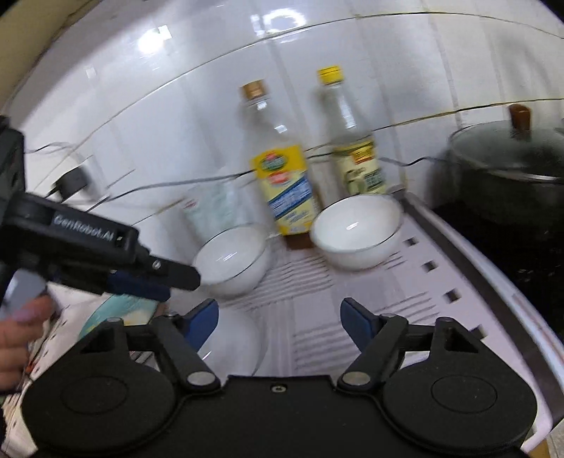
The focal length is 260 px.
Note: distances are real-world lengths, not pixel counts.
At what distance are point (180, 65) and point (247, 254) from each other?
0.986 feet

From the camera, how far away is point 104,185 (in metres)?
0.391

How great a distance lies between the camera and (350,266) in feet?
0.938

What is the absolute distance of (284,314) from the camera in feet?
0.948

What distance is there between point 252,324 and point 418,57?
46.2cm

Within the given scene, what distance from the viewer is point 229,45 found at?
29.7cm

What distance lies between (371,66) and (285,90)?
0.451ft

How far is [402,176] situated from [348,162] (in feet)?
0.495

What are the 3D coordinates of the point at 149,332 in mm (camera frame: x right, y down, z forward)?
(-44, 31, 81)

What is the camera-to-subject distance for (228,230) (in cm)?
38.0

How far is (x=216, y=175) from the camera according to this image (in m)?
0.396

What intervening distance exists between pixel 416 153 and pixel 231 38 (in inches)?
13.39

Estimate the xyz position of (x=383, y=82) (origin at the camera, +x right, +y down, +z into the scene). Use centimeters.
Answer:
(16.0, -24.3, 32.7)

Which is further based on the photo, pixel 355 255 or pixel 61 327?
pixel 61 327

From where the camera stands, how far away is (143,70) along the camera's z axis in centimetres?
30.3

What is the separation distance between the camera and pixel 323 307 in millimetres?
276

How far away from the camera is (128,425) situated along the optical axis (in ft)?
0.120

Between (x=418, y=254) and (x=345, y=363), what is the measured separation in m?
0.161

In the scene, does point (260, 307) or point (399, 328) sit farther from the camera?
point (260, 307)

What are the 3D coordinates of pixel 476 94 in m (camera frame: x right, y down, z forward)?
(0.357, -0.267, 0.321)

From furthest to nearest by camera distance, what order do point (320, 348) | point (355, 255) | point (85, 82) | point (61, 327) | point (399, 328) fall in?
point (61, 327) > point (85, 82) > point (355, 255) > point (320, 348) > point (399, 328)

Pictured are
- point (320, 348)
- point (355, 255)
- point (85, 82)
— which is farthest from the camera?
point (85, 82)
